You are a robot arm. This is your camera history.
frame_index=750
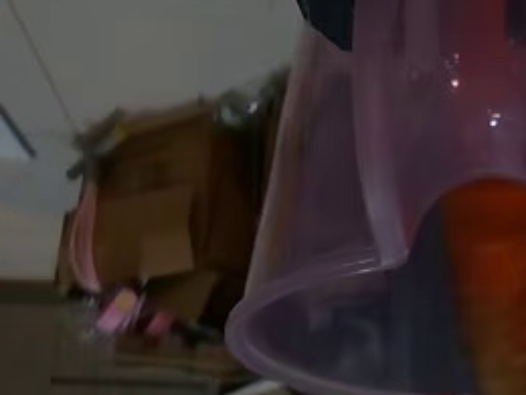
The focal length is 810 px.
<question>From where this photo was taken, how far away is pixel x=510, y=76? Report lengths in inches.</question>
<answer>3.1</answer>
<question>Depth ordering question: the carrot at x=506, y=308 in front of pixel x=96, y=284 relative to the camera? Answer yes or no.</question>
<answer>yes</answer>
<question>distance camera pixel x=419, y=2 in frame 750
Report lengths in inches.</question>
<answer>3.2</answer>
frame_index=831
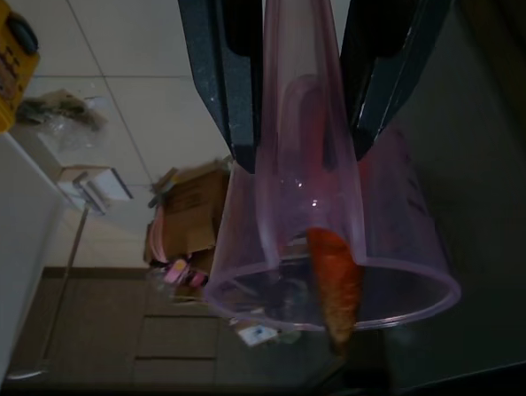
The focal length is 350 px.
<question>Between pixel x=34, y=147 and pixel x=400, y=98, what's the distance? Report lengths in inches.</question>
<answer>50.4</answer>
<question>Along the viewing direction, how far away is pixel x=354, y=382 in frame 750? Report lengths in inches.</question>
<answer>5.8</answer>
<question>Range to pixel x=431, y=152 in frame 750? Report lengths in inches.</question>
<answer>3.2</answer>
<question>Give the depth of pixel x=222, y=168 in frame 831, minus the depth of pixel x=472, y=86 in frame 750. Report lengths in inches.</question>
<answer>45.1</answer>
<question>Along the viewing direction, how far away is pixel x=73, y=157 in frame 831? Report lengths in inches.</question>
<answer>47.3</answer>
